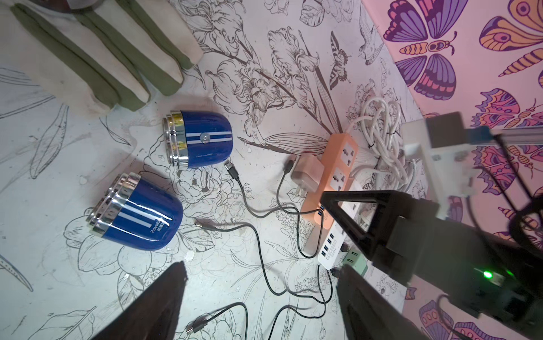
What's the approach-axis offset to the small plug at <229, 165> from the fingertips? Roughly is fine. 16 centimeters.
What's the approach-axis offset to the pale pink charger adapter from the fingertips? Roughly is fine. 20 centimeters.
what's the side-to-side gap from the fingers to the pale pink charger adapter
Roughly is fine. 7 centimeters to the right.
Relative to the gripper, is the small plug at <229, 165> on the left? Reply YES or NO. YES.
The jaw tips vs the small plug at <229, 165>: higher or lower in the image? Lower.
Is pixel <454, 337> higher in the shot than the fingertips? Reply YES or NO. NO.
